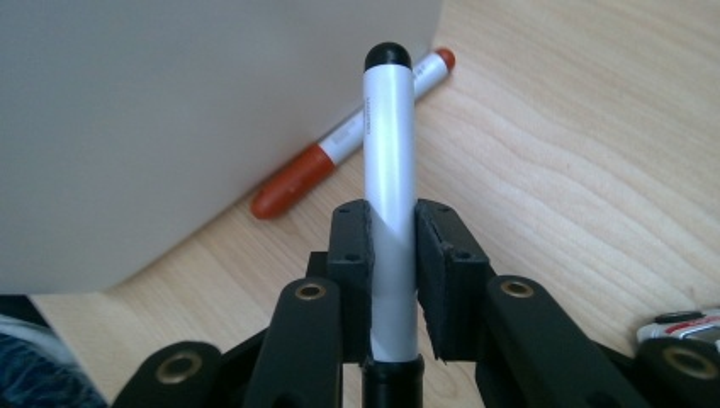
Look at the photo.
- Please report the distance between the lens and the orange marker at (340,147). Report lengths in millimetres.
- 185 mm.
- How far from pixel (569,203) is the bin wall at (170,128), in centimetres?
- 17.8 cm.
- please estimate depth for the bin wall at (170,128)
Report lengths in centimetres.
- 12.3 cm.
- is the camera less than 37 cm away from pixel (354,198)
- Yep.
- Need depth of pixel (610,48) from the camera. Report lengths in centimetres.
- 20.1 cm.
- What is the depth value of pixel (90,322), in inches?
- 7.4 in.
